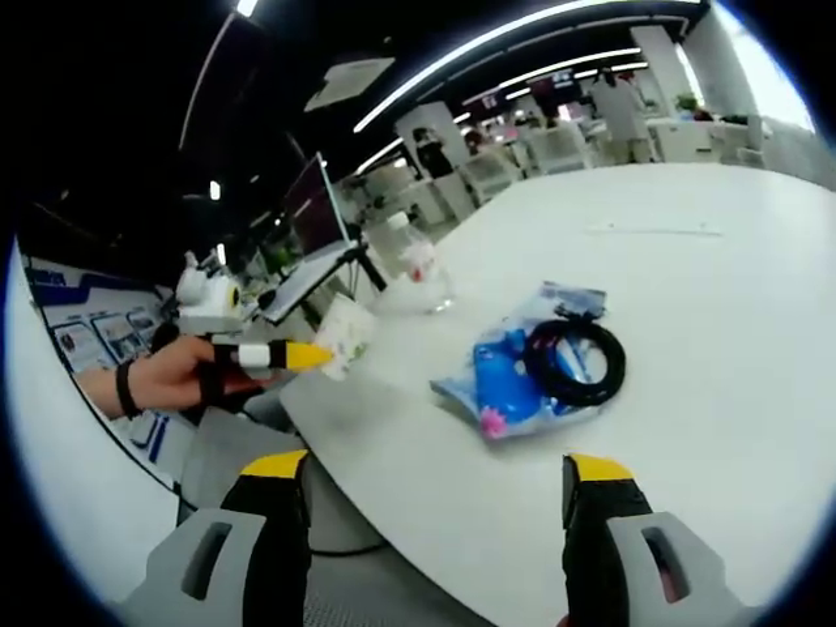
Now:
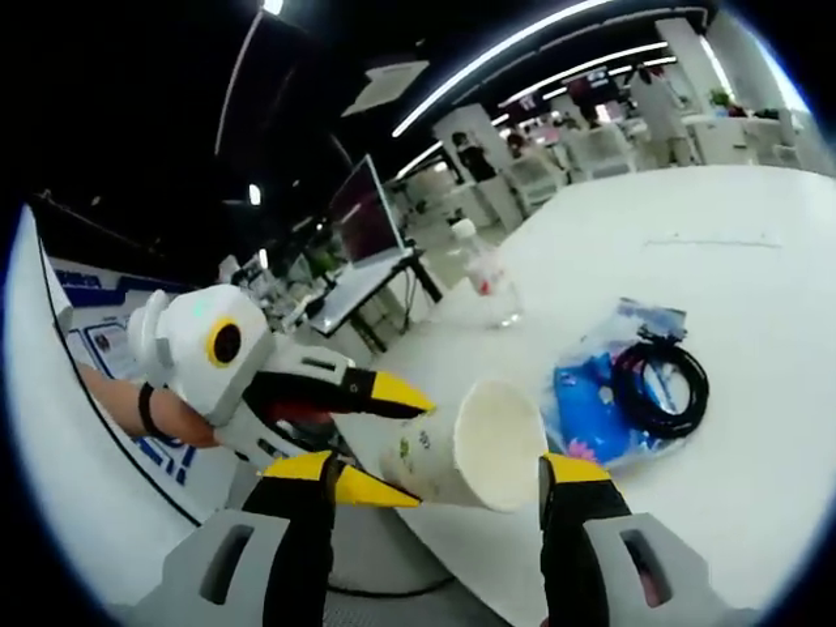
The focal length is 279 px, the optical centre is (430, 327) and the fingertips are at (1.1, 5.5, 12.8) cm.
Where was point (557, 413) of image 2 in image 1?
[474, 384]
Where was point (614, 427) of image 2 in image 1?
[526, 396]
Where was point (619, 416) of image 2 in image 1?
[532, 386]
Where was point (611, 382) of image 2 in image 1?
[524, 355]
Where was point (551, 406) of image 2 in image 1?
[470, 379]
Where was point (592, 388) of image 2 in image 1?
[508, 362]
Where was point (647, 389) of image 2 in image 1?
[560, 362]
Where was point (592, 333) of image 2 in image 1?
[513, 314]
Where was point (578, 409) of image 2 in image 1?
[493, 380]
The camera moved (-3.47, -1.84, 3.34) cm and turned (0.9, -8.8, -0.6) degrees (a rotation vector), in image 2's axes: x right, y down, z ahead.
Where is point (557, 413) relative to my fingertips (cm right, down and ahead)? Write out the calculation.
Same point in image 1: (474, 384)
Lens distortion: too large to triangulate
Estimated depth ≈ 24.6 cm
Right of the camera ≈ 12.5 cm
Down from the camera ≈ 8.5 cm
Offset = (right, down, depth) - fingertips = (12.5, 8.5, 24.6) - (1.1, 5.5, 12.8) = (11.4, 3.0, 11.8) cm
Would closing now pinch that exact spot? no
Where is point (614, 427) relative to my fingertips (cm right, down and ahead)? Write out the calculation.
Same point in image 1: (526, 396)
Lens distortion: too large to triangulate
Estimated depth ≈ 18.8 cm
Right of the camera ≈ 15.6 cm
Down from the camera ≈ 8.6 cm
Offset = (right, down, depth) - fingertips = (15.6, 8.6, 18.8) - (1.1, 5.5, 12.8) = (14.5, 3.1, 6.0) cm
Would closing now pinch that exact spot? no
